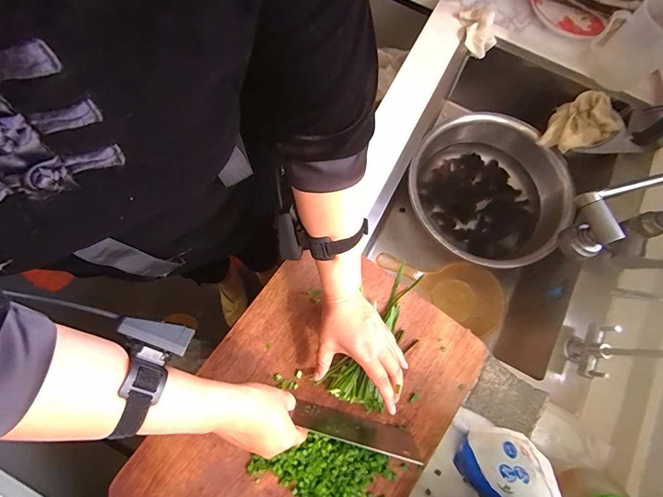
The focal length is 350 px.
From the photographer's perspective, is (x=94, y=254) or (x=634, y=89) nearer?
(x=94, y=254)

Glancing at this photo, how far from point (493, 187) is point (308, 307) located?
0.579m

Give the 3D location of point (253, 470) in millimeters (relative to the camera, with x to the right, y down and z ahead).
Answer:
(-111, 314, 492)

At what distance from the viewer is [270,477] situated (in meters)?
0.494

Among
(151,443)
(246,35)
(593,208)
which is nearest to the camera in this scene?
(246,35)

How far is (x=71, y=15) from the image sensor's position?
0.140m

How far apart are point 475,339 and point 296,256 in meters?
0.317

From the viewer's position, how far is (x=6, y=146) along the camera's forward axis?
158 mm

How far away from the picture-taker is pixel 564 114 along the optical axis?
73.1cm

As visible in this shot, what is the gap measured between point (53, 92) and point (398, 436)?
544mm

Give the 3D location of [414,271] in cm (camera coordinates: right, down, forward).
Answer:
(17.3, 4.8, 73.0)

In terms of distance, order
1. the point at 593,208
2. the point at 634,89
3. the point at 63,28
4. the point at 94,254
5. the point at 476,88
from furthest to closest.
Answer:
the point at 476,88
the point at 634,89
the point at 593,208
the point at 94,254
the point at 63,28

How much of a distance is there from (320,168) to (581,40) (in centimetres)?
70.5

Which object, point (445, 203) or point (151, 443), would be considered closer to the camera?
point (151, 443)

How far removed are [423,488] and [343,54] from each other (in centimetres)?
57.8

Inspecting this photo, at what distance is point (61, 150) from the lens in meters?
0.183

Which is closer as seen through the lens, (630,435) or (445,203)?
(630,435)

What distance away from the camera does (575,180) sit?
76.0 cm

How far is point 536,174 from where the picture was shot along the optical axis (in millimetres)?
792

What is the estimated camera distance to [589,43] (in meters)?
0.692

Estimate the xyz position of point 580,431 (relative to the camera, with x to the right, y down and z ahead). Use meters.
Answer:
(0.387, 0.285, 0.542)

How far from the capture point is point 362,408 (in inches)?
20.42

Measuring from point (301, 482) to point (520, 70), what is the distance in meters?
0.999
